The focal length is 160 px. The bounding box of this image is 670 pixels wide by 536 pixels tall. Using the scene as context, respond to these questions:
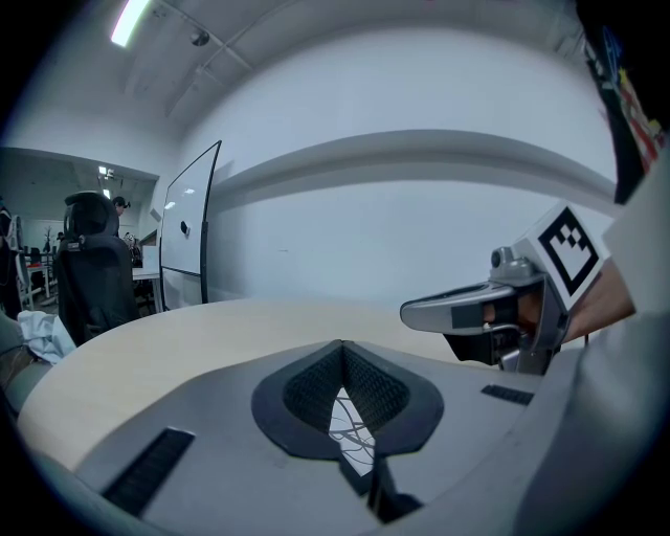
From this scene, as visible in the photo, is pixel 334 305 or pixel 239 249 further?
pixel 239 249

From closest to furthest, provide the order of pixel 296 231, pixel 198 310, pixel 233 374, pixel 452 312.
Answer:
pixel 233 374, pixel 452 312, pixel 198 310, pixel 296 231

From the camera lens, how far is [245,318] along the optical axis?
1.534ft

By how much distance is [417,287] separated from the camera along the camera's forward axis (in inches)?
25.65

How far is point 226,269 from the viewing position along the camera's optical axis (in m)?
1.11

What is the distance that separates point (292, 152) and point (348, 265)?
64.0 cm

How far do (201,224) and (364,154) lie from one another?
97.5 cm

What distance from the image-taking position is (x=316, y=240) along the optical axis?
0.82 m

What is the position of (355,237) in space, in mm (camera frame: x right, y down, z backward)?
(85, -141, -744)

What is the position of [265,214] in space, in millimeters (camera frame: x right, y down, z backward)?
(-465, -339, -940)

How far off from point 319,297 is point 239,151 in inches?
43.99

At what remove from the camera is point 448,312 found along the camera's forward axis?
0.370ft

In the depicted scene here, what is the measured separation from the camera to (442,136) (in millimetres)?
478

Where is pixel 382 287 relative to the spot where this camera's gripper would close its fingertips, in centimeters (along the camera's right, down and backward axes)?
(19.8, 4.2, -59.7)

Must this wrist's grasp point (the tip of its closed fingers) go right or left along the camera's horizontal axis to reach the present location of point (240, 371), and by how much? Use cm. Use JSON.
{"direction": "left", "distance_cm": 5.6}

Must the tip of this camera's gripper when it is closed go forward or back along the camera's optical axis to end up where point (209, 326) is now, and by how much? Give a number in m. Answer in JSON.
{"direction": "forward", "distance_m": 0.272}

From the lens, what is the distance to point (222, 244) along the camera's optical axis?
1.12m

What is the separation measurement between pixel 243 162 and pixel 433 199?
111.0 centimetres

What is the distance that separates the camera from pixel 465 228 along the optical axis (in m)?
0.57

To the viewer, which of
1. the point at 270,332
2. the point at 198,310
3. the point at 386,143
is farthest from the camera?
the point at 386,143

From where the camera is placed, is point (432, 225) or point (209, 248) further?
point (209, 248)

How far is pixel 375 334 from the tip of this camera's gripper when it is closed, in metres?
0.34

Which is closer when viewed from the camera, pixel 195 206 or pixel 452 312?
pixel 452 312

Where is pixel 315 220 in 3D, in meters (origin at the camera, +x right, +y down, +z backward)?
(-0.117, -0.246, -0.814)

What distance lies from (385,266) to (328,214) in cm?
38.9

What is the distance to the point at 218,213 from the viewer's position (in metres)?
1.15

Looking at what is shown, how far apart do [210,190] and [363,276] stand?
1332 millimetres
